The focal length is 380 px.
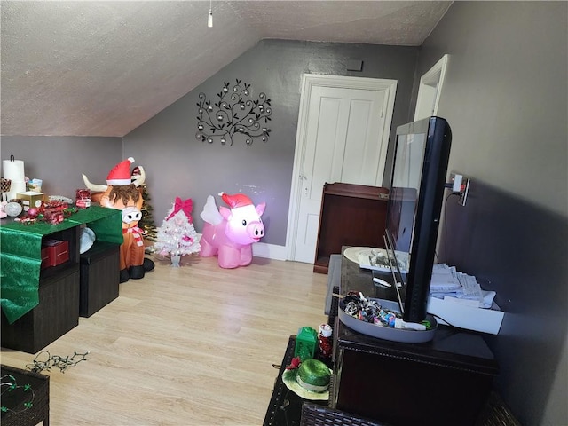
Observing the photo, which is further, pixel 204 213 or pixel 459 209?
pixel 204 213

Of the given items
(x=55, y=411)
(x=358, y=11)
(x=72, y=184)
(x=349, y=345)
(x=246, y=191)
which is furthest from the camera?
(x=246, y=191)

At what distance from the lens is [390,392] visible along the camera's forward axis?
1.14 metres

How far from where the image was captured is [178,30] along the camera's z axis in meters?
2.54

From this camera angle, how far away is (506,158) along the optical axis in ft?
4.43

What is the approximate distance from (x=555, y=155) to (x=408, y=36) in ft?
8.60

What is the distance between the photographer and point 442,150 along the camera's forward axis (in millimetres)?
974

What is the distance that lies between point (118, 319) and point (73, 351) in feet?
1.32

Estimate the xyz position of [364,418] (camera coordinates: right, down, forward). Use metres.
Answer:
(0.25, 0.63, 1.15)

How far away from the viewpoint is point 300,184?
3.93 m

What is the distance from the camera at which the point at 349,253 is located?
2.04 m

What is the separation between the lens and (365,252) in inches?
82.1

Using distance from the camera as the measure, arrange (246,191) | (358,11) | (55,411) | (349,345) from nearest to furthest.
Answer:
1. (349,345)
2. (55,411)
3. (358,11)
4. (246,191)

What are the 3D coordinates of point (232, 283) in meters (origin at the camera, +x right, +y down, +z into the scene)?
(-0.45, 0.62, 3.32)

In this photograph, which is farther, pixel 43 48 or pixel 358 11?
pixel 358 11

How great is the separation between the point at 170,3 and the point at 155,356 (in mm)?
2063

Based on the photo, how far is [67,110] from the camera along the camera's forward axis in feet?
9.25

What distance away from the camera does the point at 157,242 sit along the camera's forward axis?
3457mm

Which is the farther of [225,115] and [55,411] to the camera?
[225,115]

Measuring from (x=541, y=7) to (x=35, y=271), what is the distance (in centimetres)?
251

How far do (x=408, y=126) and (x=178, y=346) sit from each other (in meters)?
1.82

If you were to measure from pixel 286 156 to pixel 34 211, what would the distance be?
2.31 meters

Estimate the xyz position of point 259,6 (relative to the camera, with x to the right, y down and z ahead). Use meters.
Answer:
(-0.18, -1.50, 2.74)
